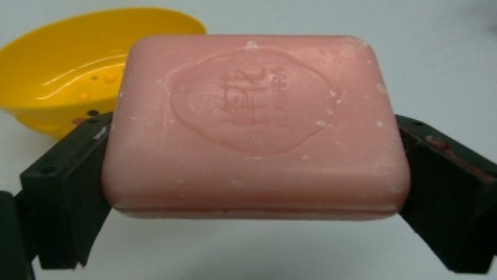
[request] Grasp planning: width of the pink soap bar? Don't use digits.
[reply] Five centimetres.
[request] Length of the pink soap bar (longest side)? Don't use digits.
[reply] Seven centimetres.
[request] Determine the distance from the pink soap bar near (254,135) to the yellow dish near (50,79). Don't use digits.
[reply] Seventeen centimetres.
